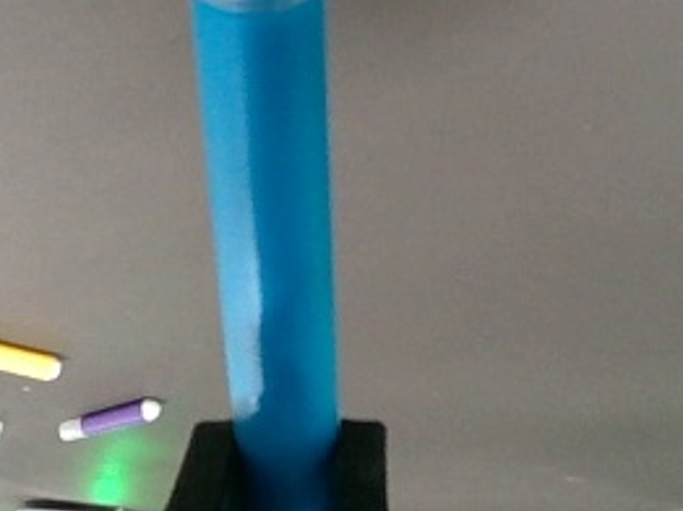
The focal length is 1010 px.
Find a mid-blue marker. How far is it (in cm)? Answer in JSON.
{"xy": [264, 267], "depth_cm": 13.3}
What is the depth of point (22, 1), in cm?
31.7
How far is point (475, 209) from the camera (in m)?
0.42
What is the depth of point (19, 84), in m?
0.36
